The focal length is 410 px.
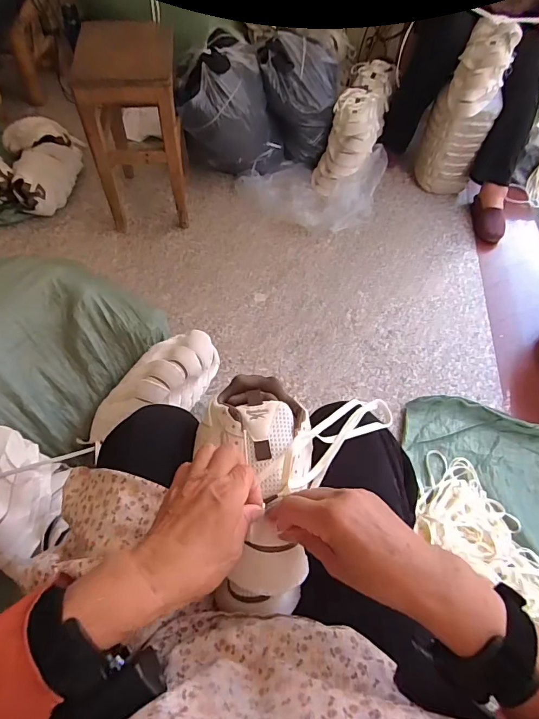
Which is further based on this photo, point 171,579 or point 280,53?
point 280,53

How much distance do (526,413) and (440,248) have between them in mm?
552

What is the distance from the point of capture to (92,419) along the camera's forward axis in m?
0.83

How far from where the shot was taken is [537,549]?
2.663 feet

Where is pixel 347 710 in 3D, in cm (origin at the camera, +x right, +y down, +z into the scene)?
(4.9, 21.9, 25.8)

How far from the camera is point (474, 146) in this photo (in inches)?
51.42

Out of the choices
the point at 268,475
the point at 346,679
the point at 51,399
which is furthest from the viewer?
the point at 51,399

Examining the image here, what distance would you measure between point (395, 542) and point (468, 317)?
994mm

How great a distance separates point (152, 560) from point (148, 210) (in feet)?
4.07

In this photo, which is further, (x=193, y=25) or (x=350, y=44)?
(x=350, y=44)

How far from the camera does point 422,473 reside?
0.88 m

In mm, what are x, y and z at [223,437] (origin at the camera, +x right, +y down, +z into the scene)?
(-46, 79, 417)

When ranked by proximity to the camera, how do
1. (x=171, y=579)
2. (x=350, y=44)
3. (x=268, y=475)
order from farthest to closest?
1. (x=350, y=44)
2. (x=268, y=475)
3. (x=171, y=579)

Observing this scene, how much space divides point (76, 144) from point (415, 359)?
48.95 inches

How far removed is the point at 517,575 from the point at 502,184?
112.3cm

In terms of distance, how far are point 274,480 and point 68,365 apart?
60.8 centimetres

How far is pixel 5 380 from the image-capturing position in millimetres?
751

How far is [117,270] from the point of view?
3.741 ft

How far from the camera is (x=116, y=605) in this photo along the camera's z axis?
25.6cm

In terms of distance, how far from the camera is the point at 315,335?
1073 millimetres

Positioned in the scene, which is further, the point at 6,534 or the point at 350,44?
the point at 350,44

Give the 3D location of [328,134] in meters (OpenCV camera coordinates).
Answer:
(0.197, -0.752, 1.381)

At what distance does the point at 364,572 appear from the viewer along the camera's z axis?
0.29 meters
